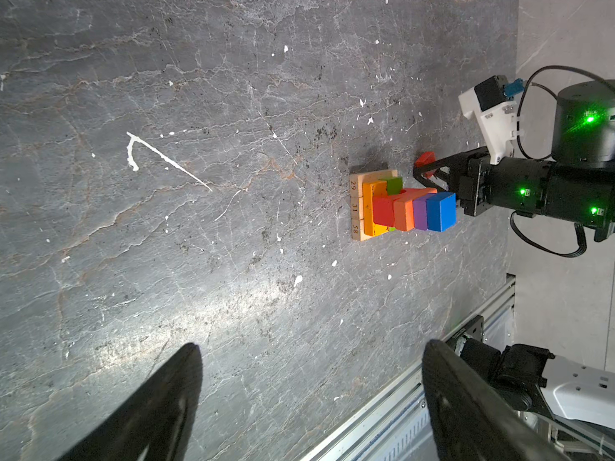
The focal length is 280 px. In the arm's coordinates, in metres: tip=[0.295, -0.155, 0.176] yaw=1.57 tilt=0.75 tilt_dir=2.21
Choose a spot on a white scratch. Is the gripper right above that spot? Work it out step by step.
White scratch: pixel (135, 139)
Spot straight below the gripper: (186, 260)
Offset right in the picture ≈ -0.034 m
Offset up in the picture ≈ 0.086 m
Picture right, in the arm's axes = (cos(yaw), sin(yaw)) = (cos(1.57), sin(1.57)) = (0.001, 1.000)
Picture up, in the arm's axes = (-sin(yaw), cos(yaw)) = (-1.000, 0.001)
Move = offset right * picture right + offset up * picture up = -0.034 * (0.001, 1.000) + 0.086 * (-1.000, 0.001) = (-0.086, -0.034) m
Goal = tip + move = (0.295, -0.155) + (-0.086, -0.034) = (0.209, -0.189) m
Length of the move = sqrt((-0.086)^2 + (-0.034)^2) = 0.092 m
Lined up (within 0.02 m)? 0.092 >= 0.02, so no
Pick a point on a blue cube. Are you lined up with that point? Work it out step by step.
Blue cube: pixel (440, 203)
Spot straight below the gripper: (186, 260)
Offset right in the picture ≈ 0.202 m
Offset up in the picture ≈ 0.040 m
Picture right, in the arm's axes = (cos(yaw), sin(yaw)) = (cos(1.57), sin(1.57)) = (0.001, 1.000)
Picture up, in the arm's axes = (-sin(yaw), cos(yaw)) = (-1.000, 0.001)
Move = offset right * picture right + offset up * picture up = 0.202 * (0.001, 1.000) + 0.040 * (-1.000, 0.001) = (-0.040, 0.202) m
Goal = tip + move = (0.295, -0.155) + (-0.040, 0.202) = (0.255, 0.047) m
Length of the move = sqrt((-0.040)^2 + 0.202^2) = 0.206 m
Lined up (within 0.02 m)? 0.206 >= 0.02, so no
